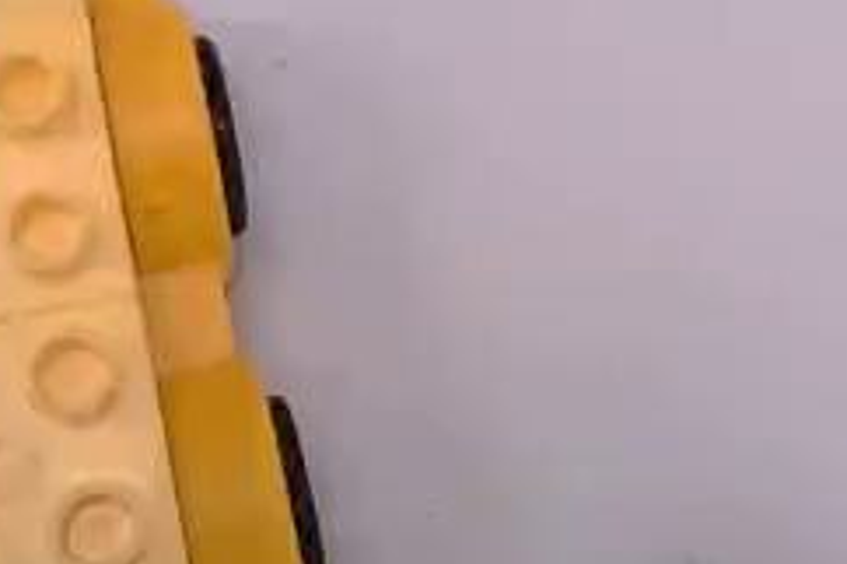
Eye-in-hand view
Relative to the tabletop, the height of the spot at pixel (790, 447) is 0 cm.
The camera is 19 cm above the tabletop.
